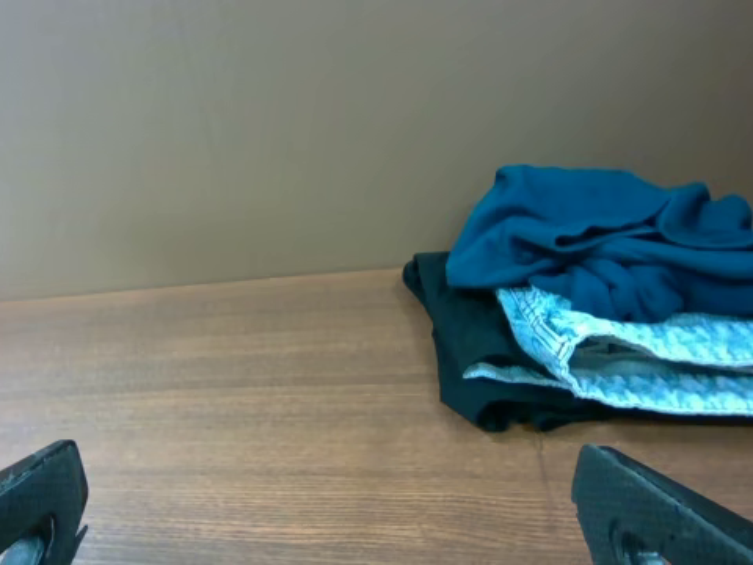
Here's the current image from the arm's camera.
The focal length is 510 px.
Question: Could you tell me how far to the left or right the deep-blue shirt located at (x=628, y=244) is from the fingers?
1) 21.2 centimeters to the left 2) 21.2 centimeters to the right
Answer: 2

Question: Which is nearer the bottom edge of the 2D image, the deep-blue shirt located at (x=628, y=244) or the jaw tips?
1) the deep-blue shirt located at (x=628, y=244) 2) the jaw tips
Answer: 2

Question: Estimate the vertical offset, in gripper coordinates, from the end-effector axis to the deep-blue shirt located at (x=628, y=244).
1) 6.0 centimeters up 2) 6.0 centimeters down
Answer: 2

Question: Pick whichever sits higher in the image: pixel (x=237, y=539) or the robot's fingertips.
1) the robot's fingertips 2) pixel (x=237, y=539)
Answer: 1

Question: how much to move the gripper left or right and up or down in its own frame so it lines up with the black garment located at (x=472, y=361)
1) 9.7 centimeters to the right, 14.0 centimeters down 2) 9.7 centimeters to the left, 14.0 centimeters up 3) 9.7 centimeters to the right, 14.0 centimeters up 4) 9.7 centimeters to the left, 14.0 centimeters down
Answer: 1

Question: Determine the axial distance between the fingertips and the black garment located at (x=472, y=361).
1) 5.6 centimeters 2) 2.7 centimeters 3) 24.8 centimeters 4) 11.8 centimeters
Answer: 3

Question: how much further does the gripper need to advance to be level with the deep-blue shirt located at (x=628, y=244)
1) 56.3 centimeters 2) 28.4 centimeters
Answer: 2

